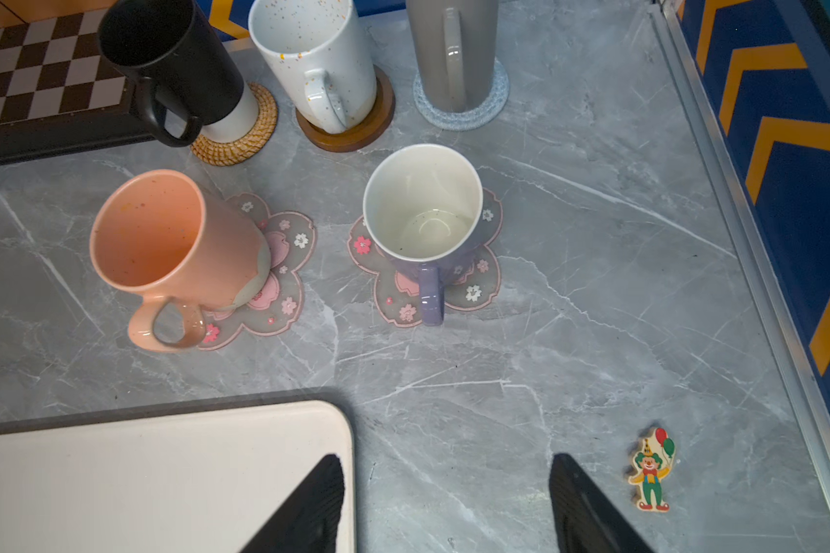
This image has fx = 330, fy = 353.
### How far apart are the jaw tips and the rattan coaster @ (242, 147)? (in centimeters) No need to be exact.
40 centimeters

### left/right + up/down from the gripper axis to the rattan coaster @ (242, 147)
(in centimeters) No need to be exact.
left by 22 centimeters and up by 5 centimeters

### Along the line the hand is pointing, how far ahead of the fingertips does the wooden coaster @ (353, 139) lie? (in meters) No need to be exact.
0.32 meters

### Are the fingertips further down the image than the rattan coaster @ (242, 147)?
yes

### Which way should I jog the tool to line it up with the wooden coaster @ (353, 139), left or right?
left

